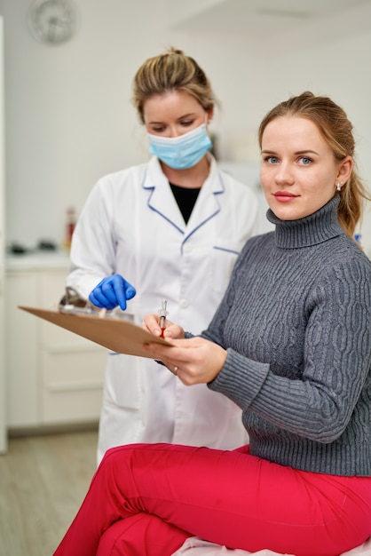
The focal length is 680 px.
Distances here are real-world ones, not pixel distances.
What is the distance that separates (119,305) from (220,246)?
17.9 inches

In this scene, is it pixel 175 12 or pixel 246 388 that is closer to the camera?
pixel 246 388

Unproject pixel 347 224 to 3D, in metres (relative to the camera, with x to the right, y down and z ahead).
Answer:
(0.36, -0.12, 1.51)

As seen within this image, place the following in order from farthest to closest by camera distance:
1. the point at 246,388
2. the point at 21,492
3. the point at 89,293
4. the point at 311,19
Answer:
the point at 311,19 → the point at 21,492 → the point at 89,293 → the point at 246,388

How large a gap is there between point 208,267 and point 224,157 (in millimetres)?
2169

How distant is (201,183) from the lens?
199cm

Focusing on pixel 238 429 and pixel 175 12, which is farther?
pixel 175 12

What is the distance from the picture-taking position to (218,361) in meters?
1.18

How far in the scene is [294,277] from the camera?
4.40 ft

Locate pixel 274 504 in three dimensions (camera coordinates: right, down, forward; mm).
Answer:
(158, 401, 1206)

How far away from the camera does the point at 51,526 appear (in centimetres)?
241

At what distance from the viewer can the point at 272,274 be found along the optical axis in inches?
55.7

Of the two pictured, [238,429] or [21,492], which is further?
[21,492]

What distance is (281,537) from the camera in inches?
47.4

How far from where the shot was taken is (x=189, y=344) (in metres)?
1.16

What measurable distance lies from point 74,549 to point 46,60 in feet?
9.33

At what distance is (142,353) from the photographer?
4.09 feet

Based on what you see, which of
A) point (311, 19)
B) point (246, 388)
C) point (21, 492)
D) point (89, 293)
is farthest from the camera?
point (311, 19)

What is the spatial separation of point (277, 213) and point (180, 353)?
407 mm

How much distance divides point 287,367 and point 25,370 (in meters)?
2.26

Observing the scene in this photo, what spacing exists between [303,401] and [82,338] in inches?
90.5

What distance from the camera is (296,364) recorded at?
4.23ft

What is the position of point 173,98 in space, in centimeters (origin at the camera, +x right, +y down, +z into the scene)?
(-3, -47, 179)
